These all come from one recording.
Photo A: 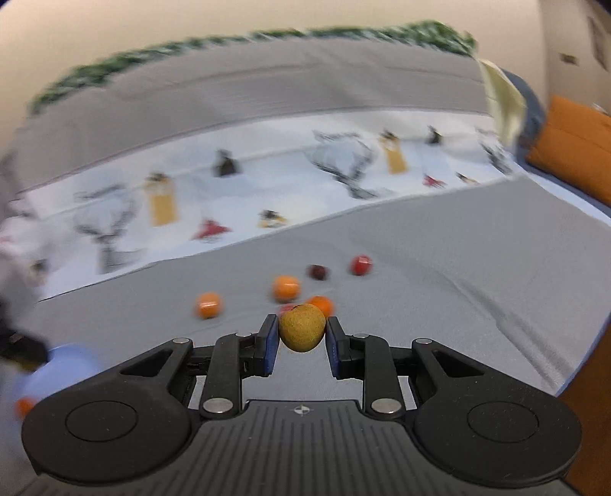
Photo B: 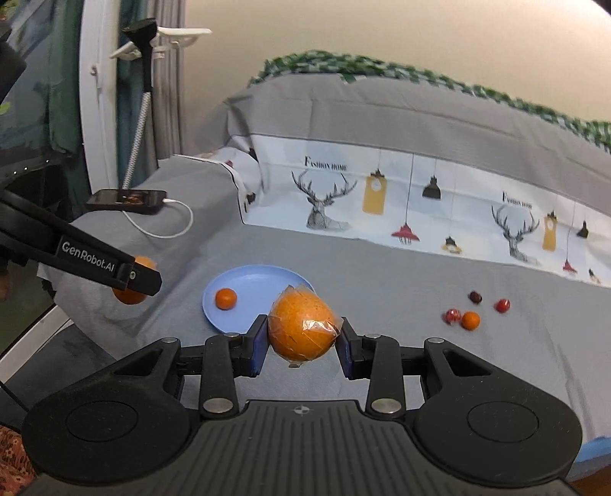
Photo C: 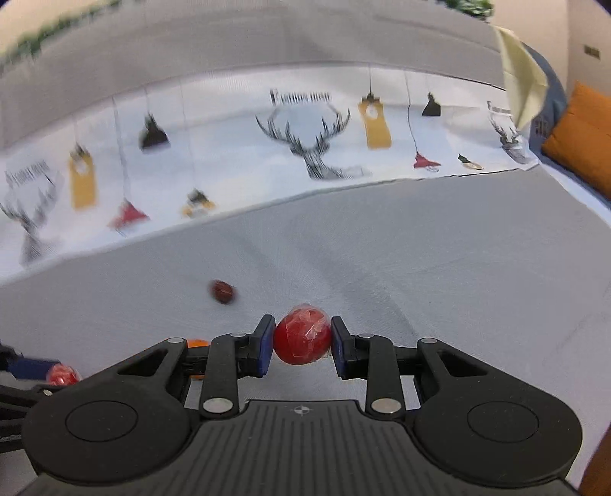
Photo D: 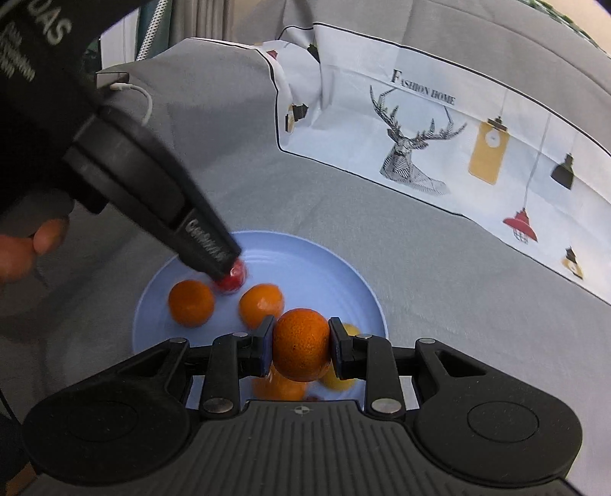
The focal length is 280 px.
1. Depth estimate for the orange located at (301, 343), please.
115 millimetres
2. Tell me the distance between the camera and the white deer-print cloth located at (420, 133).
461 millimetres
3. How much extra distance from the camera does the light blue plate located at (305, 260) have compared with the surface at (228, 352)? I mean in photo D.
189 millimetres
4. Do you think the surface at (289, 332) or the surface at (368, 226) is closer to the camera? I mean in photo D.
The surface at (289, 332)
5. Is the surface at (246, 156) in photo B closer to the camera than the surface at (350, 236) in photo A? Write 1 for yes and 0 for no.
0
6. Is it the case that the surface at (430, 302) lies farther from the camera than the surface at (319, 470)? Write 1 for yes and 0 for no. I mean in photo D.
1
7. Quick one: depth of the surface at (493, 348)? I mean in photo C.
225 millimetres
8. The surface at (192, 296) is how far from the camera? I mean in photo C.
308 millimetres
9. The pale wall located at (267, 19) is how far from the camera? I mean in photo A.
641 millimetres
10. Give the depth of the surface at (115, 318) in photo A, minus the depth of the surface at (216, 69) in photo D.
99 millimetres
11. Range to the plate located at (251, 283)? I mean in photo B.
547 millimetres
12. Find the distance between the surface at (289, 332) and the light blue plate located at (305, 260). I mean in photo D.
156 millimetres
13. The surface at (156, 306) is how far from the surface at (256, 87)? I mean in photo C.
426 millimetres
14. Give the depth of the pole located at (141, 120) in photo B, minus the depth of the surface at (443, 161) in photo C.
163 millimetres
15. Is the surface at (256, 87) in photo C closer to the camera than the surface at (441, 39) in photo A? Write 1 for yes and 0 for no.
1
